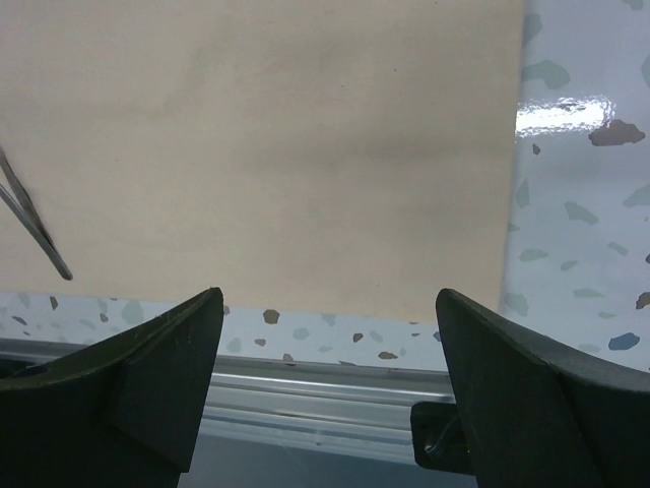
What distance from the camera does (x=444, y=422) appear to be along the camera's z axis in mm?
289

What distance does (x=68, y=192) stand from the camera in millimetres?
271

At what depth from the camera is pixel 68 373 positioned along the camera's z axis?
0.072m

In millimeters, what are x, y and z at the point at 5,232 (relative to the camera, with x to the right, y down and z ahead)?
(-258, -14, 311)

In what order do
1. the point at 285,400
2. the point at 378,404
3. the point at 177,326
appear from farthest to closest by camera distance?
the point at 285,400 > the point at 378,404 > the point at 177,326

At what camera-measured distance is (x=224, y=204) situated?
24.4 cm

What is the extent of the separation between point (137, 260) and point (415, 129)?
0.217m

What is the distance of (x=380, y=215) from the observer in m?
0.221

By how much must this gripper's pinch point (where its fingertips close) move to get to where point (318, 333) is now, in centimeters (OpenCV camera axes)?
(-0.9, 4.2, 13.8)

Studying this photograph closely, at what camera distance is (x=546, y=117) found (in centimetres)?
17.8

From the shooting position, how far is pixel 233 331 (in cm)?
30.9

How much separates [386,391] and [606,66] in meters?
0.238

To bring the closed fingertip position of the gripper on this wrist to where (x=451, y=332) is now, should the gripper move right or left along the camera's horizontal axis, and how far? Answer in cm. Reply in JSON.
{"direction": "right", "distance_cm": 4.1}

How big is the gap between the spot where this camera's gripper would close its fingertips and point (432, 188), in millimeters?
92

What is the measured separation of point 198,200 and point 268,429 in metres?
0.229

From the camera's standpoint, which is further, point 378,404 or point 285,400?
point 285,400

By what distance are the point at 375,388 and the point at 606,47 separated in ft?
0.807

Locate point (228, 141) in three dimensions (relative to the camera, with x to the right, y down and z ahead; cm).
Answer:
(-5.8, -6.0, 22.0)

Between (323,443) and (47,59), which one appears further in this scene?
(323,443)

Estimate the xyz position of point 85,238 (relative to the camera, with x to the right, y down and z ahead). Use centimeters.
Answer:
(-18.2, -0.9, 29.2)

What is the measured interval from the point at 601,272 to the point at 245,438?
0.333 m

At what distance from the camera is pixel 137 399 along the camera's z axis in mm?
85

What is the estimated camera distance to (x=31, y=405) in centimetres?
5.5

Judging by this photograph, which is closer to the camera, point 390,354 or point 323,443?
point 390,354

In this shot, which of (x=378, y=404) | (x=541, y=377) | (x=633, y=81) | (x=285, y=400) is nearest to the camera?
(x=541, y=377)

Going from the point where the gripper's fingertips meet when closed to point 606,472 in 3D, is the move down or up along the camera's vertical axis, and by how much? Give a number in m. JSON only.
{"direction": "down", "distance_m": 0.017}

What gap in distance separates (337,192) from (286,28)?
83 mm
